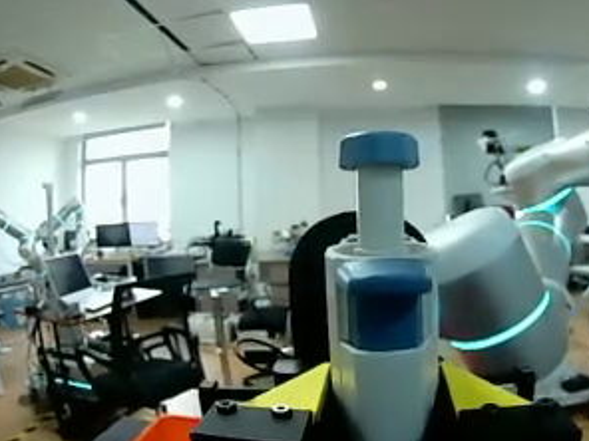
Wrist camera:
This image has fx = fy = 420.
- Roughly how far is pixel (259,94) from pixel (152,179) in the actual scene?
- 84.5 inches
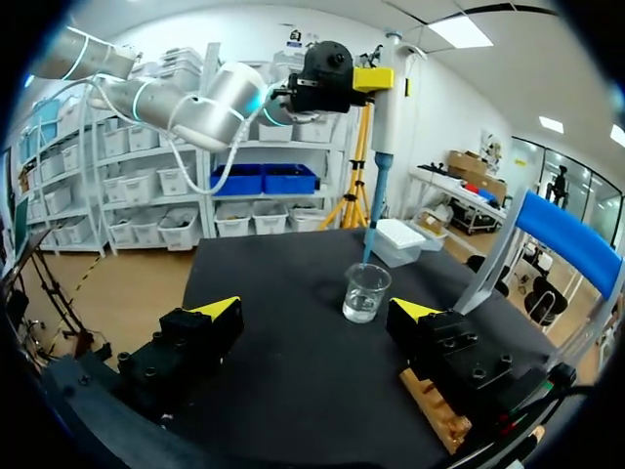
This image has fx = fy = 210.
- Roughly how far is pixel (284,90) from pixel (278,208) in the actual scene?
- 69.7 inches
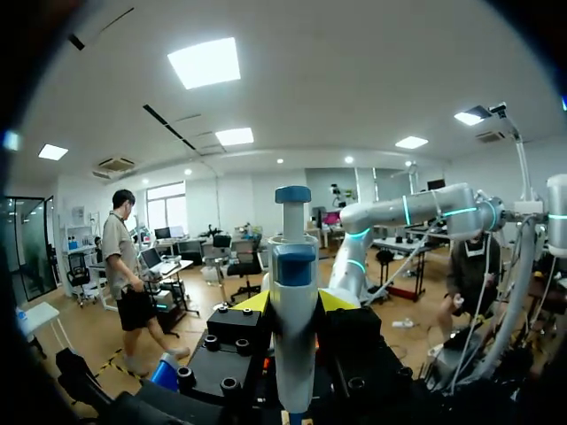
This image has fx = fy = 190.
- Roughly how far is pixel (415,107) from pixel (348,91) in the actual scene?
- 44.7 inches
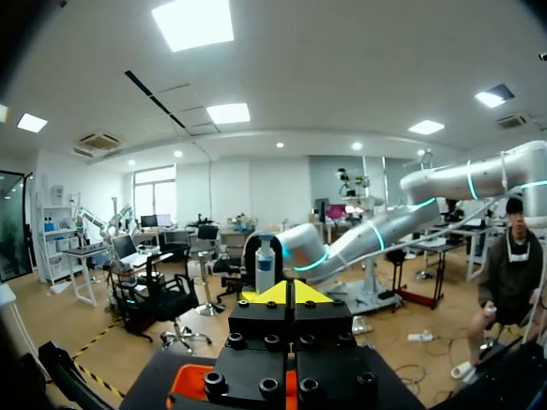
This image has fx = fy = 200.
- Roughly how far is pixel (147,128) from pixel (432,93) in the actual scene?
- 174.0 inches
